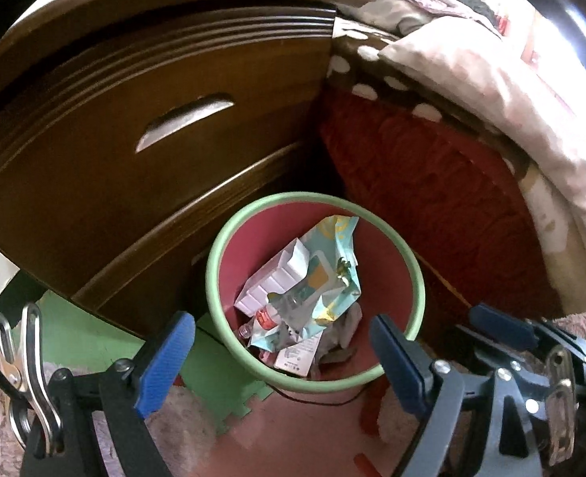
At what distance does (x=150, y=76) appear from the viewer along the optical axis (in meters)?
0.117

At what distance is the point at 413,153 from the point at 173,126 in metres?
0.265

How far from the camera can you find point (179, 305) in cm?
35.4

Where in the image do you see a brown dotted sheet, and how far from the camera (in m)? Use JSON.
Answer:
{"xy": [374, 75], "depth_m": 0.228}

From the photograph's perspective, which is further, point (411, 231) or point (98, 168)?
point (411, 231)

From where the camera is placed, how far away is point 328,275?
295 millimetres

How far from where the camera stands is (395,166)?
294mm

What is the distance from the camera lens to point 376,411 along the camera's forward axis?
371 millimetres

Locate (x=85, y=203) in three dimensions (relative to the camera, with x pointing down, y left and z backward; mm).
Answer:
(-29, 159, -137)

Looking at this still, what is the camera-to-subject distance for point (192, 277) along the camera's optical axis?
0.333 metres

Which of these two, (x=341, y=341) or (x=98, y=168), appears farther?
(x=341, y=341)

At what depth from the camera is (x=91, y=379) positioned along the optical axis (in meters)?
0.055

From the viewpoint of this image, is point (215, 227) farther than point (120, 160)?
Yes

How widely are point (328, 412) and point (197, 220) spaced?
0.401 metres

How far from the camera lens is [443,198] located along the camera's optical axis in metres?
0.271

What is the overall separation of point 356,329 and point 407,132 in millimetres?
317

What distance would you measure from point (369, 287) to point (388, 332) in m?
0.279

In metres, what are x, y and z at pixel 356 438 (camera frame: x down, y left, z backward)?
(0.378, -0.129, -0.341)
